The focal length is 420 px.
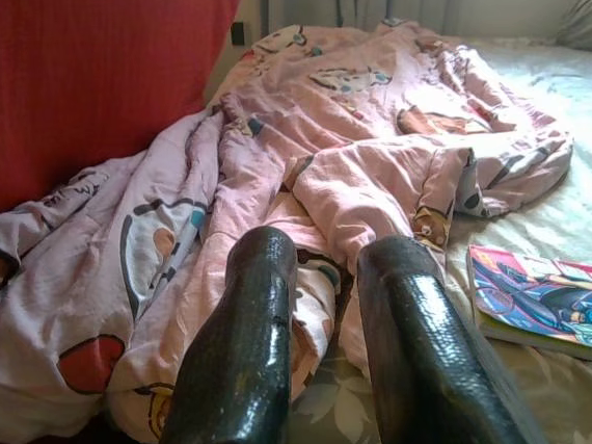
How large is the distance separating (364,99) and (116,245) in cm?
66.7

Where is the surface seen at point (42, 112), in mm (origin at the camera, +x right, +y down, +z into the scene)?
(-251, -108, 415)

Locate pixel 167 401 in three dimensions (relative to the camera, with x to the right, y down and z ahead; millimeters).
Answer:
(-113, 159, 366)

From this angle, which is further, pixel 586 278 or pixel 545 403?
pixel 586 278

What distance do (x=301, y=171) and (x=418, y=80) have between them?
2.092ft

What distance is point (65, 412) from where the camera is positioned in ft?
1.238

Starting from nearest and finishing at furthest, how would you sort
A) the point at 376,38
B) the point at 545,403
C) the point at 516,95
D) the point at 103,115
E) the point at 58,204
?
the point at 545,403 → the point at 58,204 → the point at 103,115 → the point at 516,95 → the point at 376,38

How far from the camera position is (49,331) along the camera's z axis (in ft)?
1.183

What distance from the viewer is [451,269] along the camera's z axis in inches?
19.66

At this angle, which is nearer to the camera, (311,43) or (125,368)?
(125,368)

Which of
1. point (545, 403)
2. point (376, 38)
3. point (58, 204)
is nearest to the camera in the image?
point (545, 403)

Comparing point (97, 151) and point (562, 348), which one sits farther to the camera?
point (97, 151)

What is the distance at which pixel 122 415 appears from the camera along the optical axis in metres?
0.396

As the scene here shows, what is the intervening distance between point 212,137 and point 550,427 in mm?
585

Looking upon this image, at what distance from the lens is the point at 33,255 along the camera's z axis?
0.411 metres

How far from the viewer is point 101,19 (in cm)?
43.1

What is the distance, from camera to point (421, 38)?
1.213 meters

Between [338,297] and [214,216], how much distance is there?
0.185m

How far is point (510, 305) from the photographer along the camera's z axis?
0.437 m

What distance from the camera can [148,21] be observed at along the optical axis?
0.508 m

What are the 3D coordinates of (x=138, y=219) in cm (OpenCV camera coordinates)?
(-17.2, -0.2, 45.9)

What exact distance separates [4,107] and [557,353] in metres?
0.551

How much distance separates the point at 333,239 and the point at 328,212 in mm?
35
